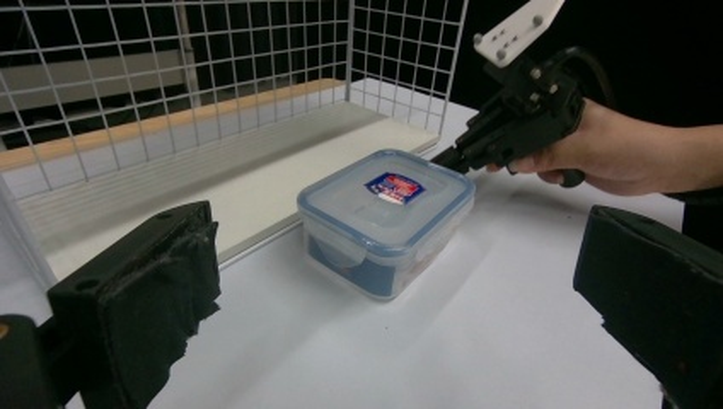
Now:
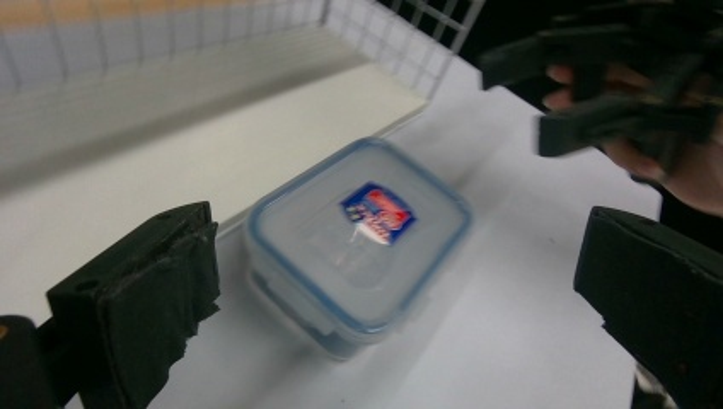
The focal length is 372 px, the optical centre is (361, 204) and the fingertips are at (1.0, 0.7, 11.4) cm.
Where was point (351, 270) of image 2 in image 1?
[376, 218]
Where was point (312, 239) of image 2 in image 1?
[346, 204]
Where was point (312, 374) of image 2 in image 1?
[358, 312]
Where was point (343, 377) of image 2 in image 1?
[386, 313]
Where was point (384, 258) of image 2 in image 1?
[401, 211]
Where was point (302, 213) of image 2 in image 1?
[337, 192]
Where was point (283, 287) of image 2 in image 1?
[327, 234]
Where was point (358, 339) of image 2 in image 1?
[385, 258]
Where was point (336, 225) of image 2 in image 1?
[363, 196]
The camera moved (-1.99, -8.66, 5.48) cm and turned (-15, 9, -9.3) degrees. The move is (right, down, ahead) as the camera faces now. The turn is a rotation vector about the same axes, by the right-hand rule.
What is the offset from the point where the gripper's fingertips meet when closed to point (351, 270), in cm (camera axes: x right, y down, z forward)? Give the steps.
In image 1: (376, 218)
Lens distortion: small
Without the rotation = (376, 218) rotated by (15, -9, 9.3) degrees = (323, 117)
Shift in y = 117 - 270 = -153 px
Pixels from centre = 117 - 204 = -87 px
Depth = (focal length · move down - pixels from centre · move ahead) / shift = (372 · (-8.66) - (-87) · 5.48) / (-153) = (-3221.52 - (-476.76)) / (-153) = -2744.76 / (-153) = 17.9 cm
Right of the camera = (x - centre x) · depth / focal length = (351 - 361) · 17.9 / 372 = -0.5 cm
Down from the camera = (y - centre y) · depth / focal length = (270 - 204) · 17.9 / 372 = 3.2 cm
From the fingertips = (right, down, depth) - fingertips = (-0.5, 3.2, 17.9) - (1.0, 0.7, 11.4) = (-1.5, 2.5, 6.5) cm
Is that point where the fingertips would close? no
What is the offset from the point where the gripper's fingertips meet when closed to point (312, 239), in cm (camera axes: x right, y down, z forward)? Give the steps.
In image 1: (346, 204)
Lens distortion: small
Without the rotation = (346, 204) rotated by (15, -9, 9.3) degrees = (293, 96)
Shift in y = 96 - 239 = -143 px
Pixels from centre = 96 - 204 = -108 px
Depth = (focal length · move down - pixels from centre · move ahead) / shift = (372 · (-8.66) - (-108) · 5.48) / (-143) = (-3221.52 - (-591.84)) / (-143) = -2629.68 / (-143) = 18.4 cm
Right of the camera = (x - centre x) · depth / focal length = (312 - 361) · 18.4 / 372 = -2.4 cm
Down from the camera = (y - centre y) · depth / focal length = (239 - 204) · 18.4 / 372 = 1.7 cm
From the fingertips = (right, down, depth) - fingertips = (-2.4, 1.7, 18.4) - (1.0, 0.7, 11.4) = (-3.4, 1.0, 7.0) cm
Is that point where the fingertips would close? no
